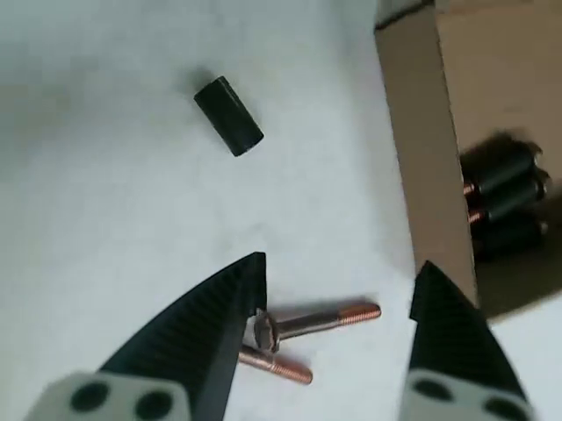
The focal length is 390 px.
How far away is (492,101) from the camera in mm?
230

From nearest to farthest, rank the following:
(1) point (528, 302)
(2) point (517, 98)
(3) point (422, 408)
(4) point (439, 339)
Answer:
(3) point (422, 408), (4) point (439, 339), (1) point (528, 302), (2) point (517, 98)

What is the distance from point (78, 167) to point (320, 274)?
0.13 m

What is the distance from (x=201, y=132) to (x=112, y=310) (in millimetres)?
97

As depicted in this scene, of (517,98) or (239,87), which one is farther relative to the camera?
(517,98)

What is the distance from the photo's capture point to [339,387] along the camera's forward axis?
0.24 meters

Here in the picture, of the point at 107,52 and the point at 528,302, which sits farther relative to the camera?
the point at 528,302

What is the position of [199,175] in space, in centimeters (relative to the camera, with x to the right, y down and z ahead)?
(-4.4, -1.7, 19.5)

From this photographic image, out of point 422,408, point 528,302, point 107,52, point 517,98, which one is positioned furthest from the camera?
point 517,98

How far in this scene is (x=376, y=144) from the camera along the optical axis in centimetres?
21.7

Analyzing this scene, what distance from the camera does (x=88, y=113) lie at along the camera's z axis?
17.9cm

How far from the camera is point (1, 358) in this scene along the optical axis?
186mm

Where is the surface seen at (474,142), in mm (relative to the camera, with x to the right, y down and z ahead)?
(108, -40, 231)

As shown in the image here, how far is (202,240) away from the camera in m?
0.20

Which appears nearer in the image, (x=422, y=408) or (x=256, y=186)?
(x=422, y=408)

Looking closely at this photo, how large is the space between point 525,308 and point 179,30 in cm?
21.7

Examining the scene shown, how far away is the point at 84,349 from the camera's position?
195 millimetres

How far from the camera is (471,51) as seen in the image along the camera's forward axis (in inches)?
8.70

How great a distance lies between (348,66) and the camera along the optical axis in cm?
20.6

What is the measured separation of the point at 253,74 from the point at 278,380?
0.549 ft

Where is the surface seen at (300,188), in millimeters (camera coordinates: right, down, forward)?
(6, -12, 210)

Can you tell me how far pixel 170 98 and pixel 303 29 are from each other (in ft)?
0.24

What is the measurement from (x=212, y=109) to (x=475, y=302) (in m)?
0.16
